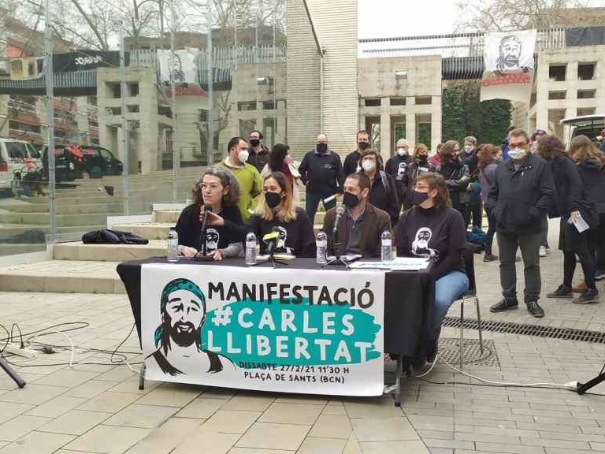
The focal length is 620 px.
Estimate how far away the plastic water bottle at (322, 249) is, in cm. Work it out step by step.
Edges: (321, 230), (322, 264)
Physical size ≈ 24.0 cm
Size in pixels = √((322 − 321)² + (264 − 230)²) = 34 px
Depth = focal length × physical size / size in pixels = 620 × 24.0 / 34 = 437.6 cm
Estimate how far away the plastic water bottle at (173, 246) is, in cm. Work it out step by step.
Edges: (173, 227), (173, 261)
Physical size ≈ 25.3 cm
Size in pixels = 261 − 227 = 34 px
Depth = focal length × physical size / size in pixels = 620 × 25.3 / 34 = 461.4 cm
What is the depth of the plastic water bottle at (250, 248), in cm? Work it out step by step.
Edges: (251, 232), (251, 265)
Physical size ≈ 23.4 cm
Size in pixels = 265 − 232 = 33 px
Depth = focal length × physical size / size in pixels = 620 × 23.4 / 33 = 439.6 cm
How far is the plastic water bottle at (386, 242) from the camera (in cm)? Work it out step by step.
Edges: (386, 228), (386, 260)
Physical size ≈ 23.2 cm
Size in pixels = 260 − 228 = 32 px
Depth = focal length × physical size / size in pixels = 620 × 23.2 / 32 = 449.5 cm
